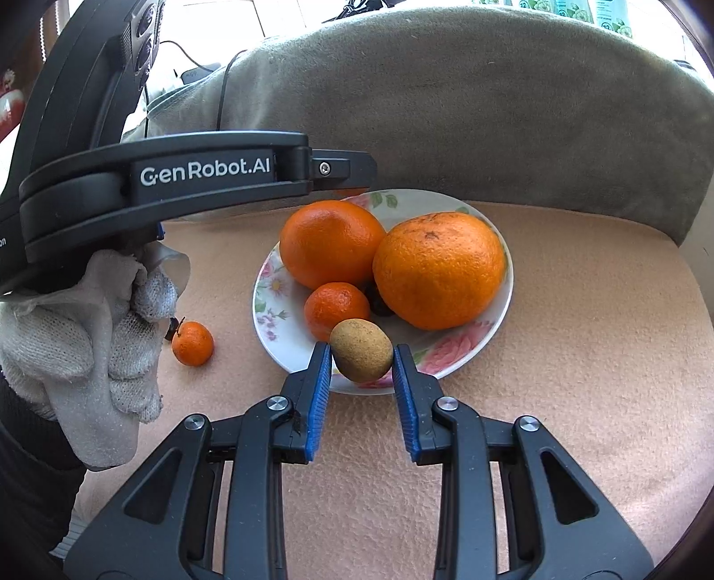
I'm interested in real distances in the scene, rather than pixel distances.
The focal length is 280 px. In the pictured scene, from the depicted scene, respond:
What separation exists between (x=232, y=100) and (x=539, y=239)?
304 mm

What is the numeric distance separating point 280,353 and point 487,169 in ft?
0.683

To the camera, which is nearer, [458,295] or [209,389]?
[458,295]

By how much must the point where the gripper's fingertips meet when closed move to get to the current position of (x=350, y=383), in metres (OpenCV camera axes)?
(-0.005, 0.015, 0.002)

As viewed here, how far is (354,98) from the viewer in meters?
0.176

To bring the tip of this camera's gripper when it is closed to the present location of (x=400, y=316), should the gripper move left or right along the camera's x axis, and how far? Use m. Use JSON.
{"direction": "right", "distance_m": 0.021}

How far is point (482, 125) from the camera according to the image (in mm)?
168

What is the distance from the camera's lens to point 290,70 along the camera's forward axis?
164mm

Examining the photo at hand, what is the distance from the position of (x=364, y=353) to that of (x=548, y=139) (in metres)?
0.205

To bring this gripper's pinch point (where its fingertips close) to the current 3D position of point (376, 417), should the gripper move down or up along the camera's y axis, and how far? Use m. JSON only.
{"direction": "down", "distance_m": 0.040}

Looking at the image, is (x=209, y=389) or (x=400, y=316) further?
(x=209, y=389)

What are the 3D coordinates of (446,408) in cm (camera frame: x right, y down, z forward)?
(2.7, 3.9, 7.5)

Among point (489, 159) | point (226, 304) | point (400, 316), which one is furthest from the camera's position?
point (226, 304)

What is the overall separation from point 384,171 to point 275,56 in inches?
5.62

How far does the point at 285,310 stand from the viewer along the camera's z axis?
18.8 cm

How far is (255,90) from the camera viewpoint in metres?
0.191

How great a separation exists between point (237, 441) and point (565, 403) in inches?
6.34

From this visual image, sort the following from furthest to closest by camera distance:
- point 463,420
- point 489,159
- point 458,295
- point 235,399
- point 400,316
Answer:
point 489,159, point 235,399, point 400,316, point 458,295, point 463,420

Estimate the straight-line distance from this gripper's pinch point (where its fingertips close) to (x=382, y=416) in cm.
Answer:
4.3

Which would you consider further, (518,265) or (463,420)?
(518,265)

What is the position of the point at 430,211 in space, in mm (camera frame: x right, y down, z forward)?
(60, -58, 218)

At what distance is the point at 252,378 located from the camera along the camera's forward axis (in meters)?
0.177

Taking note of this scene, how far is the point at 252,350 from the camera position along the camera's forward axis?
194 millimetres

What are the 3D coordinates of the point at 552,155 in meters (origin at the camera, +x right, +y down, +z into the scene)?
(0.155, -0.101, 0.162)

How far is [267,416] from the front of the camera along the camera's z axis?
7.1 centimetres

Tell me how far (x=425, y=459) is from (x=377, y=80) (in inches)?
8.67

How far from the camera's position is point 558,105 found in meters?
0.129
